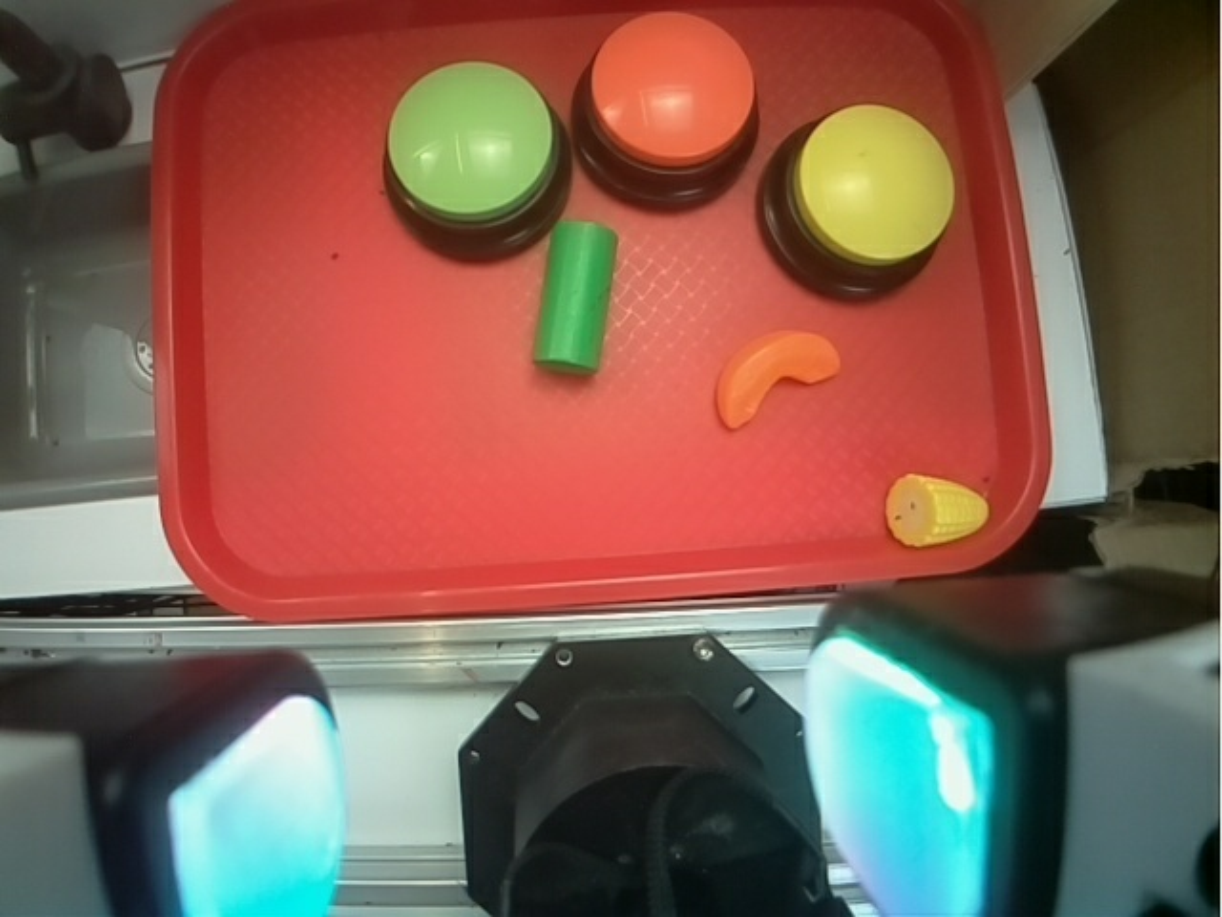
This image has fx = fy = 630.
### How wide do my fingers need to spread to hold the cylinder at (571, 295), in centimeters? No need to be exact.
Approximately 3 cm.

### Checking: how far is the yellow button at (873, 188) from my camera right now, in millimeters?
I'd estimate 266 mm.

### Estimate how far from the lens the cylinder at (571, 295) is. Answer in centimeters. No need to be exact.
It's roughly 27 cm from the lens.

